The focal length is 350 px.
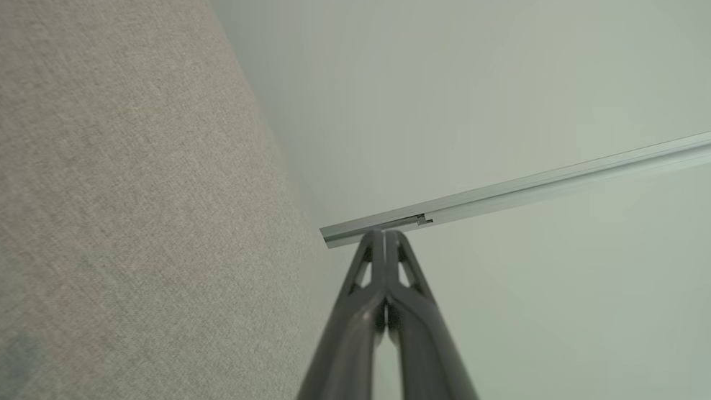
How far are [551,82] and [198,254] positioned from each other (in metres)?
0.65

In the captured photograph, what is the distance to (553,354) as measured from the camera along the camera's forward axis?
0.94 metres

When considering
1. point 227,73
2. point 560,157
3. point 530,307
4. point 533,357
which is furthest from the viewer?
point 533,357

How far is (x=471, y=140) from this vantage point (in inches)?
27.02

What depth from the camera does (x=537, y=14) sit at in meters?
0.57

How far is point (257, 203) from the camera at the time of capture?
0.32 m

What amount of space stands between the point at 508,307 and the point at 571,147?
43.9 centimetres

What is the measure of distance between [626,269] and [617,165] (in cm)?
29.6

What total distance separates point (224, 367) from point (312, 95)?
53.8 centimetres

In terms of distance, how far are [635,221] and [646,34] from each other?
39.8 centimetres

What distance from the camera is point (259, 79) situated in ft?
2.18

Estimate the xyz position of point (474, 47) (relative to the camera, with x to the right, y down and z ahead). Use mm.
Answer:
(207, -267, 607)

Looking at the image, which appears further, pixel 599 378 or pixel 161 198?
pixel 599 378

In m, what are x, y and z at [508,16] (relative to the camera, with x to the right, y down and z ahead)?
(0.257, -0.311, 0.579)

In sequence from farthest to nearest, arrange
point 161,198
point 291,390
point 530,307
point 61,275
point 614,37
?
1. point 530,307
2. point 614,37
3. point 291,390
4. point 161,198
5. point 61,275

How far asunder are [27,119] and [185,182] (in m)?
0.09

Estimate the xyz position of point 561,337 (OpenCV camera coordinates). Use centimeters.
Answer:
(57.2, 38.2, 91.1)

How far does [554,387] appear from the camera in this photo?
100.9 centimetres

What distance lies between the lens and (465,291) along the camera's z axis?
86.4 cm

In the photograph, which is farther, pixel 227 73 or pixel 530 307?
pixel 530 307

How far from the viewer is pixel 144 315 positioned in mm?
182

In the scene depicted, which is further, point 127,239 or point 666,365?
point 666,365

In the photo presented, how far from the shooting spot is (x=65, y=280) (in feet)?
0.51
